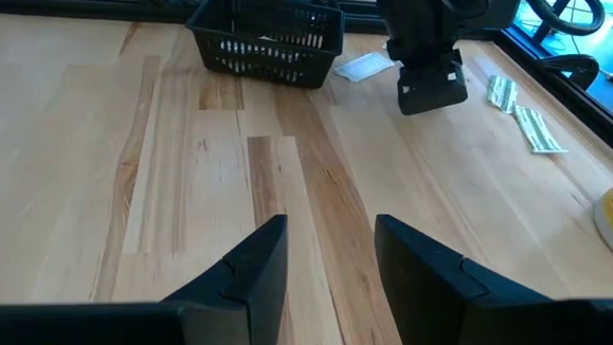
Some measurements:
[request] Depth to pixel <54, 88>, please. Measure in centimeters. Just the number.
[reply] 32.2
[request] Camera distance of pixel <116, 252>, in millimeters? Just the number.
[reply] 222
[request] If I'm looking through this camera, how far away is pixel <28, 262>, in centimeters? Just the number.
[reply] 20.9
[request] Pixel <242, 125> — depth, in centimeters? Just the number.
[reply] 32.4
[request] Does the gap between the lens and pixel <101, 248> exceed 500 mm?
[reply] No
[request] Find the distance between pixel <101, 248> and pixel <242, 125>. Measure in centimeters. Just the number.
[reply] 15.8
